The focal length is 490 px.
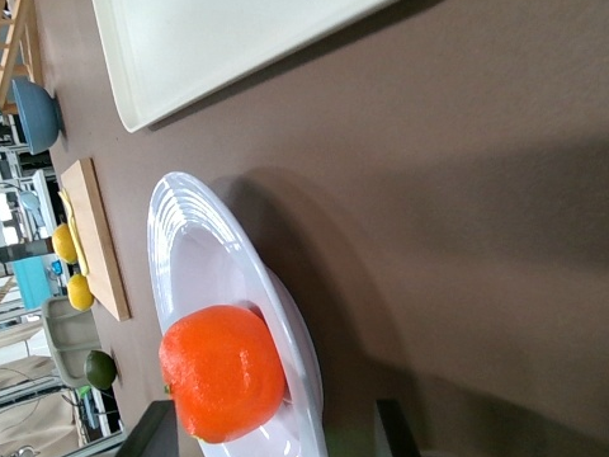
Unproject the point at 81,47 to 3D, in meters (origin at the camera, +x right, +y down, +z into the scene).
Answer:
(-0.259, -0.211, 0.575)

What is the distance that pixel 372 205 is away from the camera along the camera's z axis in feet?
0.587

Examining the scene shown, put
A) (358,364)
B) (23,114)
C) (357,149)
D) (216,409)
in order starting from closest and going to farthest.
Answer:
(357,149) → (358,364) → (216,409) → (23,114)

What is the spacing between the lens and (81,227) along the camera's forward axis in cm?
84.9

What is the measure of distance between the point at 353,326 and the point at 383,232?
0.051m

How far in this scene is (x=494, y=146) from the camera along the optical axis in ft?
0.425

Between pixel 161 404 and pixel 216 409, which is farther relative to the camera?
pixel 216 409

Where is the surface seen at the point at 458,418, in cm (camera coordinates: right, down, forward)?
(5.2, 6.4, 16.3)

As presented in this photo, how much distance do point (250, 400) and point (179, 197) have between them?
0.363 feet

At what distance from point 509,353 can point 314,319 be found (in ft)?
0.361

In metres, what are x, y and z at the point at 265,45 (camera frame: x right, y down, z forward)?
(-0.016, -0.078, 0.210)

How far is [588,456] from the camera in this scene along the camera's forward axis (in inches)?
4.91

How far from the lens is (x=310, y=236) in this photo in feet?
0.728

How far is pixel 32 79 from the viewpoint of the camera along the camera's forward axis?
0.979m

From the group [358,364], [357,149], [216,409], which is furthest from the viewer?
[216,409]

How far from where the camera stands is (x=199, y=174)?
32.5cm

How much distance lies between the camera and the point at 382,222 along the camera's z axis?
0.578 ft

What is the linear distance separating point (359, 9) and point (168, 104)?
0.195m

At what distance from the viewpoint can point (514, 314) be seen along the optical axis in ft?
0.446

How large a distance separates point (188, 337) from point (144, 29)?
0.221 meters

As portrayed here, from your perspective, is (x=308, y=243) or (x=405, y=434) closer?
(x=405, y=434)

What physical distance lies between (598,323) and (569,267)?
0.015 metres

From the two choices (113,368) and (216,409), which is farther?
(113,368)
